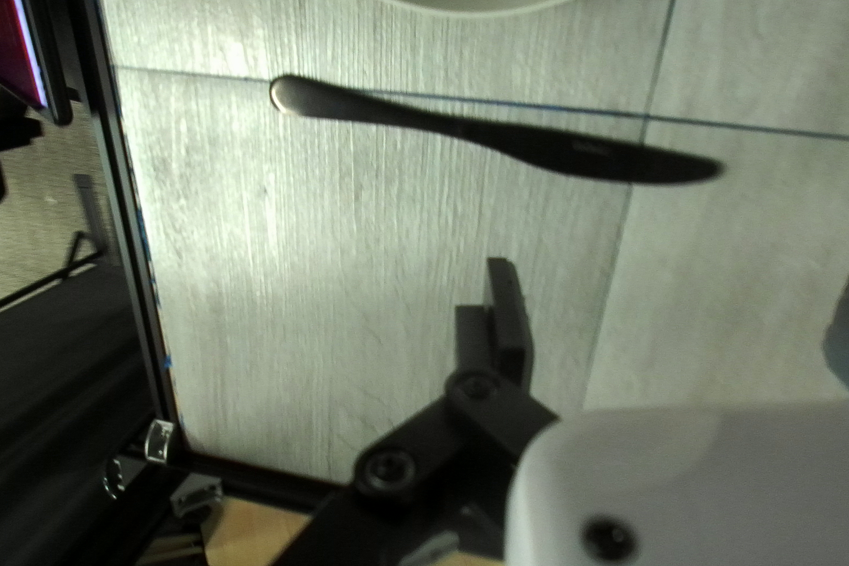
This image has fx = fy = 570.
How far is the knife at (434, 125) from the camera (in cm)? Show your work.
Actual span: about 24.0 cm
Edge pixels: (269, 93), (708, 180)
Span in pixels = sqrt((708 - 269)^2 + (180 - 93)^2) = 448 px
Distance from the camera = focal length * actual span / span in pixels = 570 * 24.0 / 448 = 30.5 cm
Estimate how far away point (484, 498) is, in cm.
11.1
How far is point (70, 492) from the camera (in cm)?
91.0
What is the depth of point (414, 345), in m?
0.376
